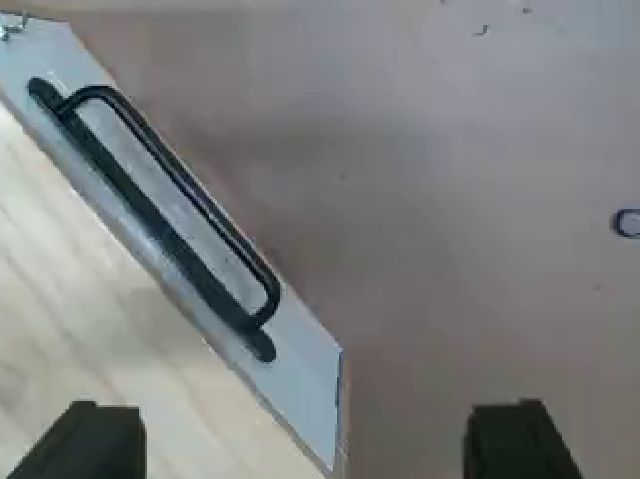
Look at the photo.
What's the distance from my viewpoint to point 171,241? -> Depth: 429 mm.
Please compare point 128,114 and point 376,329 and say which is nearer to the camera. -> Should be point 128,114.
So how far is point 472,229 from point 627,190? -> About 122 mm.
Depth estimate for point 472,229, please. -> I'd estimate 581 mm.
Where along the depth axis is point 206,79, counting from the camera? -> The depth is 567 mm.
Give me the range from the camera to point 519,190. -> The depth is 572 mm.
